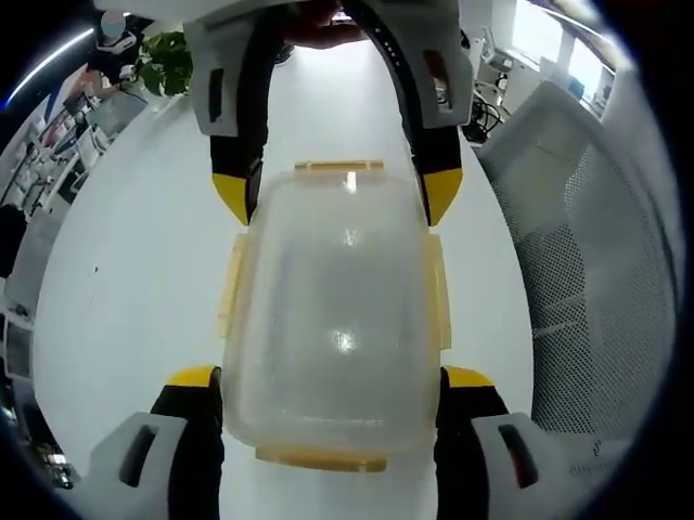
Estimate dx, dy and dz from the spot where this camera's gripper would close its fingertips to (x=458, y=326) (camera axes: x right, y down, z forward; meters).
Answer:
(0.101, 0.003, 0.046)

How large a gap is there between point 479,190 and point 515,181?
0.062 m

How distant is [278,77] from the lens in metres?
0.432

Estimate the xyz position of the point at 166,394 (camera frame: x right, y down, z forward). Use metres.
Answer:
(-0.073, 0.055, 0.063)

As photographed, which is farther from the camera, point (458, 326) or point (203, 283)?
point (203, 283)

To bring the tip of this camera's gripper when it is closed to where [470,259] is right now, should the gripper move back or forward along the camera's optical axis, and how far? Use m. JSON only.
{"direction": "forward", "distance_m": 0.069}

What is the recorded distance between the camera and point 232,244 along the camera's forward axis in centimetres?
22.0

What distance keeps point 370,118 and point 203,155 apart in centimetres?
27.7

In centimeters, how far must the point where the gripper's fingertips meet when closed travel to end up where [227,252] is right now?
15.9

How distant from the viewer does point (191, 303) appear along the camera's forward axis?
0.195 meters

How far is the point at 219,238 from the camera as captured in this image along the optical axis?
0.224 m

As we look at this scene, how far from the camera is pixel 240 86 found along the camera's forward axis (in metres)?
0.066

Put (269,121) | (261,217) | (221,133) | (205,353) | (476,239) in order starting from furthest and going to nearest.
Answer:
(269,121)
(476,239)
(205,353)
(261,217)
(221,133)

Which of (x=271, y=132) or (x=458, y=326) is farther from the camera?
(x=271, y=132)

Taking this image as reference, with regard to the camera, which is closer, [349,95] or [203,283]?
[203,283]

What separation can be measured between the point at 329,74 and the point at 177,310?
1.835 feet

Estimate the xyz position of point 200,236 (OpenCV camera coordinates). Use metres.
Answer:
(-0.163, -0.030, 0.229)

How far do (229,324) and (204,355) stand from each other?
93 millimetres

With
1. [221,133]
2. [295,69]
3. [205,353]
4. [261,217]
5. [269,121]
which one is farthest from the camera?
[295,69]

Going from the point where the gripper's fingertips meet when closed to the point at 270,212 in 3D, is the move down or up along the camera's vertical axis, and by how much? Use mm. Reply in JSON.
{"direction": "up", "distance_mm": 86}

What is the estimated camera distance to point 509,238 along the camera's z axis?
0.651ft

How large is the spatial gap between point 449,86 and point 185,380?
0.167m

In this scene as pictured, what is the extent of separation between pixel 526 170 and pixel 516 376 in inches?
9.33

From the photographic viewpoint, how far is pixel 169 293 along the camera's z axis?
20.2 cm

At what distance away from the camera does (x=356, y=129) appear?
0.938 feet

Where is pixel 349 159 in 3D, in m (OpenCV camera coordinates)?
(0.011, -0.125, 0.258)

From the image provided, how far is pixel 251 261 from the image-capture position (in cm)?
13.9
